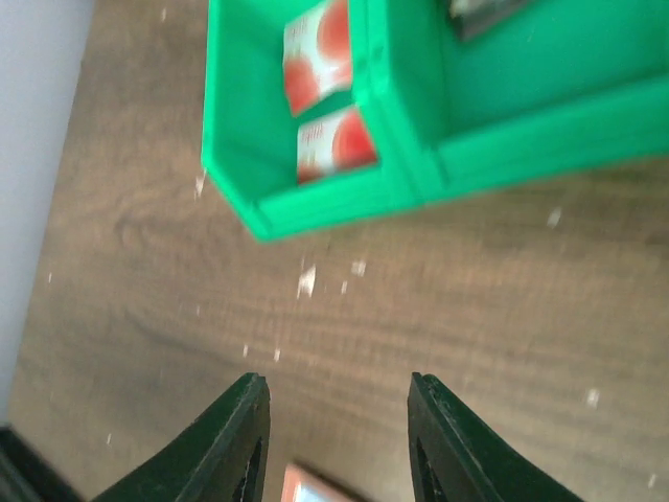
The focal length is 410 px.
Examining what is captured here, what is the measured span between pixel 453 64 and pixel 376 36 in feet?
0.275

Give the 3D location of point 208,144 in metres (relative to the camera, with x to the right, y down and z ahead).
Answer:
(-0.076, -0.065, 0.248)

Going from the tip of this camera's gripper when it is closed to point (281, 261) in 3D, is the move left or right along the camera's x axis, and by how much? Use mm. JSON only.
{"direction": "left", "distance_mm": 40}

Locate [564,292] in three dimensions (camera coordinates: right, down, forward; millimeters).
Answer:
(113, 20, 196)

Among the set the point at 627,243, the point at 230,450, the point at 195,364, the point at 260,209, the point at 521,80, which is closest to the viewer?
the point at 230,450

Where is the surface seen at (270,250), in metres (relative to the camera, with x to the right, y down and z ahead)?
(-0.048, 0.000, 0.315)

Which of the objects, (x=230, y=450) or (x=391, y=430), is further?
(x=391, y=430)

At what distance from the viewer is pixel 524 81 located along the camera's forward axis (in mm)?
221

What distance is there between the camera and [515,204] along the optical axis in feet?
0.707

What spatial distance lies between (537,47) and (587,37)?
0.023m

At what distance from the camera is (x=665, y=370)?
6.70 inches

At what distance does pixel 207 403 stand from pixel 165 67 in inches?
14.27

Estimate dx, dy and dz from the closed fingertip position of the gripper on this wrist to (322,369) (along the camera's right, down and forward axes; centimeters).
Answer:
(-0.8, 4.4, 17.6)

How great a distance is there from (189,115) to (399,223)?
0.890ft

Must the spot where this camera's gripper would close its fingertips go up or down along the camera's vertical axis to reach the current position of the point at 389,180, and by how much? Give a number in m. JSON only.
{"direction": "up", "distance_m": 0.071}

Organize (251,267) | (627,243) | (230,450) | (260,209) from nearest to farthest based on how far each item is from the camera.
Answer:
(230,450) → (627,243) → (260,209) → (251,267)

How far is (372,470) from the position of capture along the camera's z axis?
0.239 meters

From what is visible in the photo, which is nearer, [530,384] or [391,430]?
[530,384]

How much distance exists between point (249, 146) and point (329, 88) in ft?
0.231

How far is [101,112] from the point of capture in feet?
1.749

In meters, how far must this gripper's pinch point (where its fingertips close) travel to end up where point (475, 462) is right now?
0.042

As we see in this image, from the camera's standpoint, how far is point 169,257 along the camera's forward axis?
39.2 centimetres

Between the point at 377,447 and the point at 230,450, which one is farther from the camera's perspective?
the point at 377,447

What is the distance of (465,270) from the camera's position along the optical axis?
0.741 ft

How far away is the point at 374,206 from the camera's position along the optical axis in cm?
22.9

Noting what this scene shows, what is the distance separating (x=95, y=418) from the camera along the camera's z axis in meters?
0.427

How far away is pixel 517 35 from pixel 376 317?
7.15 inches
